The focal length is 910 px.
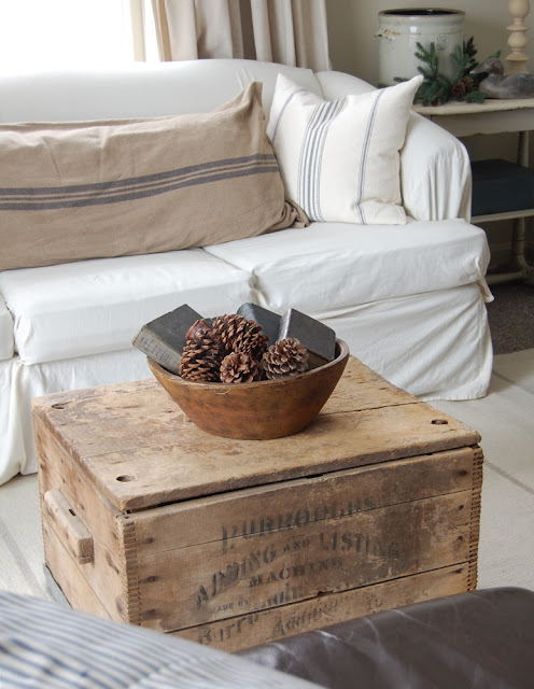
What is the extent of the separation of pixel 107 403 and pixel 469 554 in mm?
585

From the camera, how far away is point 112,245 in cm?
227

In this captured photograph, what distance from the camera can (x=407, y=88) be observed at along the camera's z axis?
93.0 inches

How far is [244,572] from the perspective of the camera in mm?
1182

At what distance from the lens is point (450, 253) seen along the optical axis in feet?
7.50

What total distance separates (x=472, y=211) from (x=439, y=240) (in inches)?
27.9

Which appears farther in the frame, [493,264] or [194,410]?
[493,264]

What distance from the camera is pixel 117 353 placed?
79.2 inches

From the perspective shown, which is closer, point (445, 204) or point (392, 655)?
point (392, 655)

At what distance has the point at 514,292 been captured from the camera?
3350 millimetres

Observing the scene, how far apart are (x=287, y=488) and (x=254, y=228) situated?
1330mm

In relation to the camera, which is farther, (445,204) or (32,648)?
(445,204)

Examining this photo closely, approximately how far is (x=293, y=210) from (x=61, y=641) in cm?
223

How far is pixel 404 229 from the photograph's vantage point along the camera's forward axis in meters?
2.34

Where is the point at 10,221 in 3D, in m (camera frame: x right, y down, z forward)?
(-0.61, -0.29, 2.16)

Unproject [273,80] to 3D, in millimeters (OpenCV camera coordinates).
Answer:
(21, -785, 2703)

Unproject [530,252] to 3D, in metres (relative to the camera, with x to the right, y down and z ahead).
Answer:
(1.07, -0.37, 3.71)

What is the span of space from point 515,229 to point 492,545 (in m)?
1.98

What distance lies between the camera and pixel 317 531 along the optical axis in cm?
121

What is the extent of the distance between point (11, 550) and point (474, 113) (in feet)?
6.55

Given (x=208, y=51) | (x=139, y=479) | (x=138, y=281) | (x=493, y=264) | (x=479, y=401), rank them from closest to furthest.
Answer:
(x=139, y=479) < (x=138, y=281) < (x=479, y=401) < (x=208, y=51) < (x=493, y=264)

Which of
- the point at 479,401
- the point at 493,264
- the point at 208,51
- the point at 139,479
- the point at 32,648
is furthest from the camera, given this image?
the point at 493,264

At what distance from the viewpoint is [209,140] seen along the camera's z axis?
2.39 m
